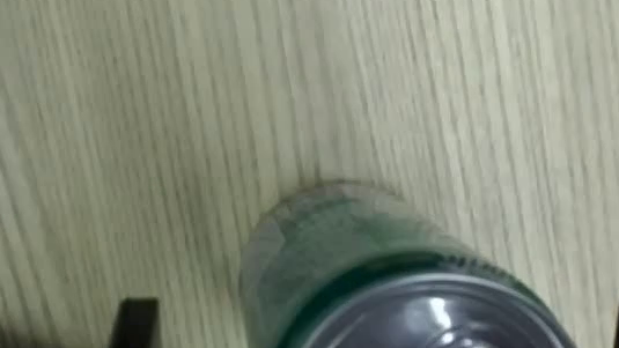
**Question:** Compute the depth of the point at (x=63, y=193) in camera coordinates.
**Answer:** 9.1 inches

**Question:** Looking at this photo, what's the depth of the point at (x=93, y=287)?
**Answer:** 9.3 inches

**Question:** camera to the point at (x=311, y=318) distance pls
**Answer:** 5.6 inches

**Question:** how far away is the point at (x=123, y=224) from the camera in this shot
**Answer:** 9.2 inches

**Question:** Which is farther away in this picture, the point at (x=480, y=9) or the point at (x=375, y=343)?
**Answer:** The point at (x=480, y=9)

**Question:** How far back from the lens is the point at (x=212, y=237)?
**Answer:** 9.4 inches

